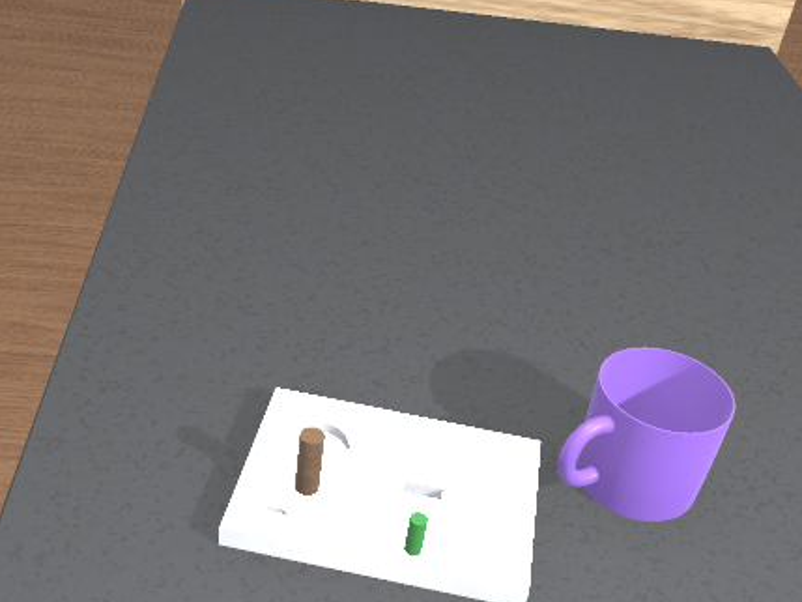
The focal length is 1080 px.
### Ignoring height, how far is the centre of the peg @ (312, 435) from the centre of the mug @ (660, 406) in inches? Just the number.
8.3

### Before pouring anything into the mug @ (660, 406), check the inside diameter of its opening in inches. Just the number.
3.1

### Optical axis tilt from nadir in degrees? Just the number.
56

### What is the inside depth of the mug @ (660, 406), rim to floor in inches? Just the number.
2.6

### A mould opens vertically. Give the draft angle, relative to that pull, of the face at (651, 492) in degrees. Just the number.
2

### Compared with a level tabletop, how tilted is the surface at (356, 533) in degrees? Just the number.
0

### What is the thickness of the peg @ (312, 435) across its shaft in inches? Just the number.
0.6

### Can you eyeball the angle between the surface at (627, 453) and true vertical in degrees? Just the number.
1

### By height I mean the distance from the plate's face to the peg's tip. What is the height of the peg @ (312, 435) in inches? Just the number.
1.6

